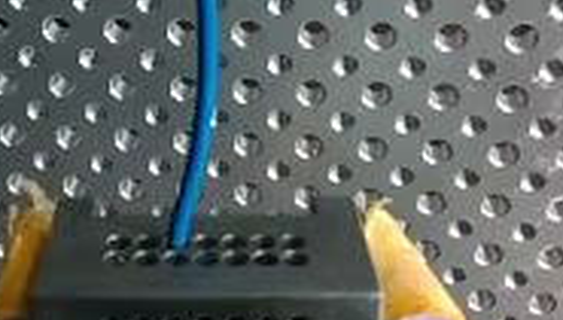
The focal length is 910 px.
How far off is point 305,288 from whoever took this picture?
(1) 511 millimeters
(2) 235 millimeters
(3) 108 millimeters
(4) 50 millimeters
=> (3)
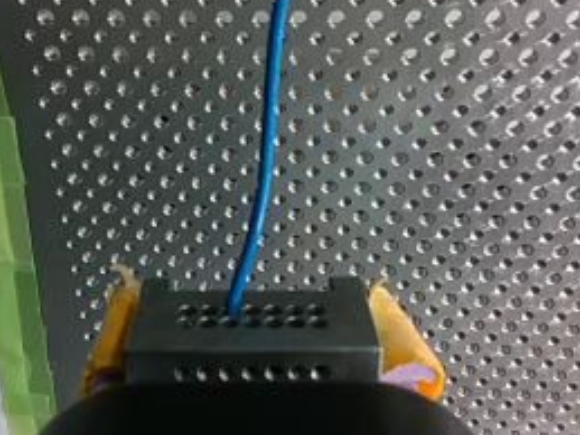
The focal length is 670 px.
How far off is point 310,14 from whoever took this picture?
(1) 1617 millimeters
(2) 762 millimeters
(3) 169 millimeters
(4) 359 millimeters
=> (4)
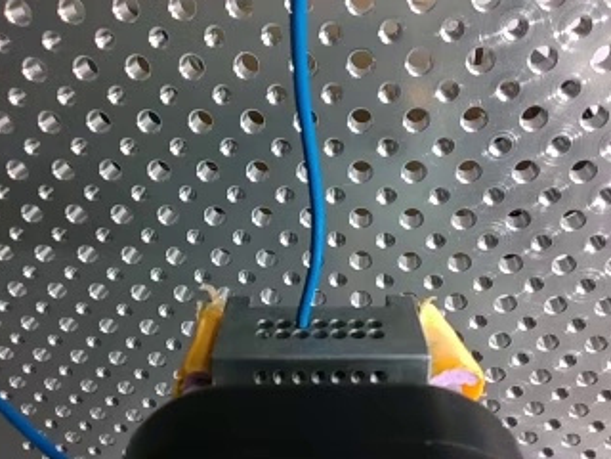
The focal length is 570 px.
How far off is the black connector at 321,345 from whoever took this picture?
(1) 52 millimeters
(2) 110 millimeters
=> (2)
